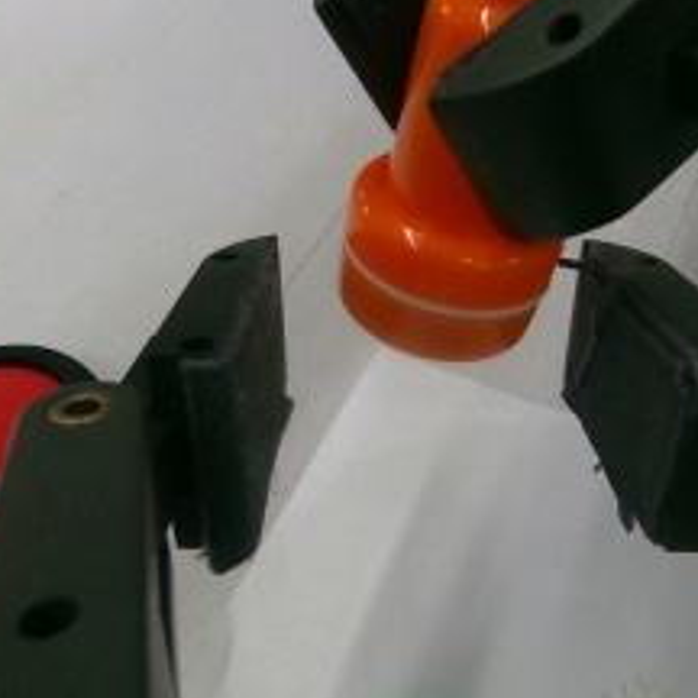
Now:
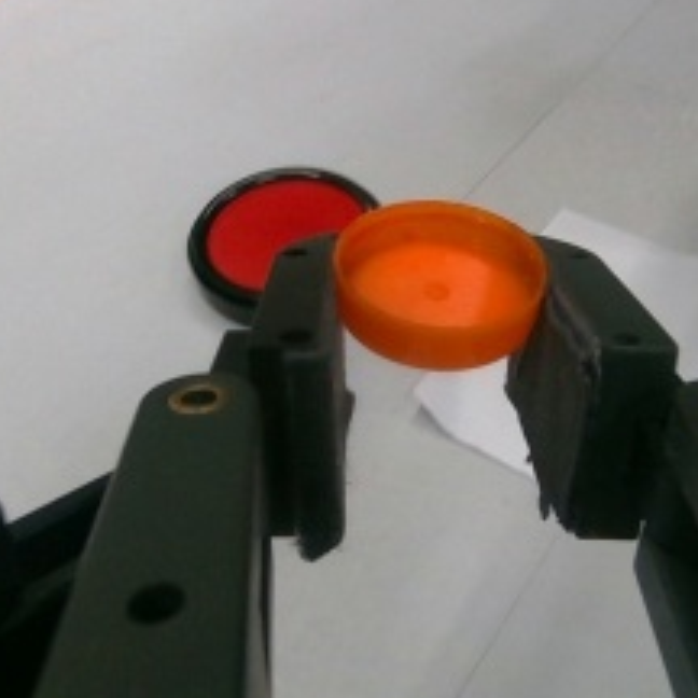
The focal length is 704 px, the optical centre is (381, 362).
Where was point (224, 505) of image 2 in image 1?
on the gripper
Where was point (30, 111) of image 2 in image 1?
out of view
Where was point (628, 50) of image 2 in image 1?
hidden
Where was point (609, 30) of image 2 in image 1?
hidden
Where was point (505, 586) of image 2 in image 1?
out of view
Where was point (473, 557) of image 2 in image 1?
out of view
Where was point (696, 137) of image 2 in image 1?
hidden
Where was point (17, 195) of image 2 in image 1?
out of view
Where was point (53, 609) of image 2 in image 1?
on the gripper
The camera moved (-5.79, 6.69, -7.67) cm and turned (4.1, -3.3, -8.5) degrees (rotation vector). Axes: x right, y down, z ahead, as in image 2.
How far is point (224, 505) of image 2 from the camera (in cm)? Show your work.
Same point in image 1: it moves with the camera, so can't triangulate
Depth by eye ≈ 5.9 cm
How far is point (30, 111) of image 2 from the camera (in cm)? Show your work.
Same point in image 1: out of view, so can't triangulate
Depth by eye ≈ 31.1 cm
